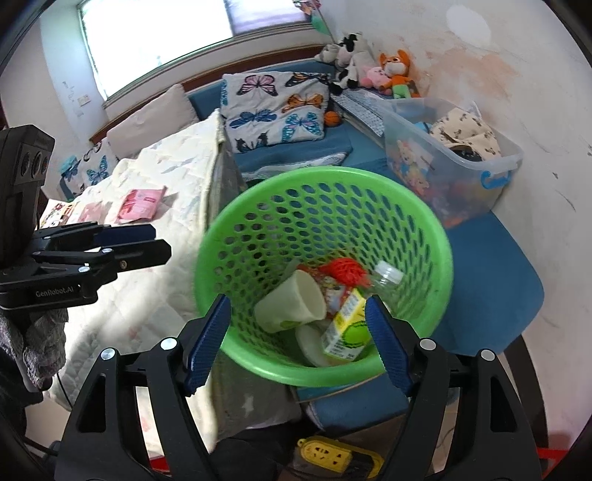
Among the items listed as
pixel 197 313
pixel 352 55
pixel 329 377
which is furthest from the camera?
pixel 352 55

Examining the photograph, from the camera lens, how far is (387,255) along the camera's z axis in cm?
32.3

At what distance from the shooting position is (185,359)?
0.215 ft

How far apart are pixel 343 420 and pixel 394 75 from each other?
1.199 meters

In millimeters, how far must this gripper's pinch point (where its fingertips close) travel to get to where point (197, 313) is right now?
127

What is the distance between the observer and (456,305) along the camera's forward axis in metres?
0.424

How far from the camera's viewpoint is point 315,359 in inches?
11.07

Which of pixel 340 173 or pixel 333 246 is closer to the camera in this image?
pixel 340 173

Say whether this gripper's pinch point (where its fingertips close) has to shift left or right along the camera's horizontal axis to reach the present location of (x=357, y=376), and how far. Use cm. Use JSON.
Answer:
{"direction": "right", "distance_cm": 4.2}

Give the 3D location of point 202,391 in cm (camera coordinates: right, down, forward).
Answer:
(-7.9, 12.7, 14.7)

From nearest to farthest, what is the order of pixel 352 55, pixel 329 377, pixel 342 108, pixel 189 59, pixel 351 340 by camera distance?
pixel 329 377
pixel 351 340
pixel 352 55
pixel 342 108
pixel 189 59

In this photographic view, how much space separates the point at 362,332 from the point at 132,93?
2.317 meters

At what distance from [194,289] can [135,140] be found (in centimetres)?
128.5

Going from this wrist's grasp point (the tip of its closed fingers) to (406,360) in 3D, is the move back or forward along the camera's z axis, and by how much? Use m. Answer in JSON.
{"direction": "back", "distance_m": 0.064}

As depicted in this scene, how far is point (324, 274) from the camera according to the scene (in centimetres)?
36.4

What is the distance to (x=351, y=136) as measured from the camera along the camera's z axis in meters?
0.977

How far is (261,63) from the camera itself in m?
1.187

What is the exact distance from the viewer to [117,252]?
0.112 metres

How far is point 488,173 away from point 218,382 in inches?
23.89

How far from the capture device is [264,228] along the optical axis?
33.0 cm

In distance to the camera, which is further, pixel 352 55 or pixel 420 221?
pixel 352 55

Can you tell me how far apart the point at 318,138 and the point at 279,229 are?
2.642 ft

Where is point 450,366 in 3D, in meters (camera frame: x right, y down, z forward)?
(0.057, 0.047, 0.060)

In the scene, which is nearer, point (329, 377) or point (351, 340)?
point (329, 377)

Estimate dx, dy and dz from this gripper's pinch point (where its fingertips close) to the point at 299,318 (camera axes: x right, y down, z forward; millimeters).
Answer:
(1, 64, 146)

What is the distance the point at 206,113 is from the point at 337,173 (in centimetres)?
116.1

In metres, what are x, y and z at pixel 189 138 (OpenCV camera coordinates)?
(-0.282, -0.261, 0.506)
